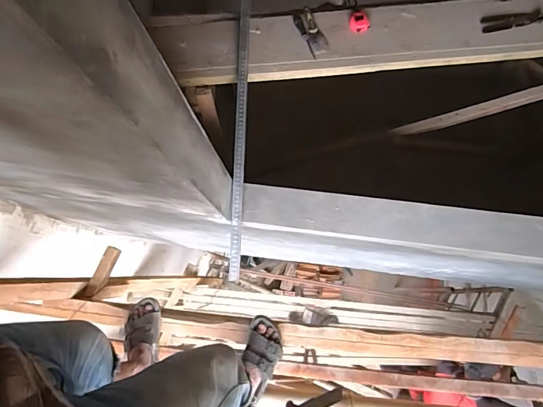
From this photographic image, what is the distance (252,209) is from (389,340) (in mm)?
611

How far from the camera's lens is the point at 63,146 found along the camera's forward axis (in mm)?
800

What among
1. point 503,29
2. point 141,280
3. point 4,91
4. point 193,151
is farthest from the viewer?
point 141,280

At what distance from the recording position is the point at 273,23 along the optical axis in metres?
1.508

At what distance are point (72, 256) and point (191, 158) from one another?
1416 mm

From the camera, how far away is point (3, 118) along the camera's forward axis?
2.281 ft

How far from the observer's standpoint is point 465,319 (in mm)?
2615

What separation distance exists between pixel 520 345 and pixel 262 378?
764 millimetres

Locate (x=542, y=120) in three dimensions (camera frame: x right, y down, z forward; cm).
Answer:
(124.5, -38.0, 183.2)

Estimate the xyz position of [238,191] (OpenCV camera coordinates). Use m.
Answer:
(-0.116, -0.042, 1.445)

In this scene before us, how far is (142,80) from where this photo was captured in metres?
0.638

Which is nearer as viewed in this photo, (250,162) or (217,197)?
(217,197)

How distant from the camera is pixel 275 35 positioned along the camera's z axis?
149.6cm

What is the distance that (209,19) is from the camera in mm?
1536

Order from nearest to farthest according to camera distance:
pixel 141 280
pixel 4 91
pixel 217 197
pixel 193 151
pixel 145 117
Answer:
pixel 4 91 < pixel 145 117 < pixel 193 151 < pixel 217 197 < pixel 141 280

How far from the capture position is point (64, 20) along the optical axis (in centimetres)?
44.0

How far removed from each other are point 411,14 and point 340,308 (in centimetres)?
178.8

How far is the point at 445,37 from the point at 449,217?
667mm

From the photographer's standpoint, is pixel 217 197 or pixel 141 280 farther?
pixel 141 280

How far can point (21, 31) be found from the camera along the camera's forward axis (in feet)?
1.375

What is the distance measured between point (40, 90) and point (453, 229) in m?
1.281

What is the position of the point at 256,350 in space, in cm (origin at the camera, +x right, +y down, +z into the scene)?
(-4.4, 43.9, 123.6)

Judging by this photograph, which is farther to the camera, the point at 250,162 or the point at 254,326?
the point at 250,162
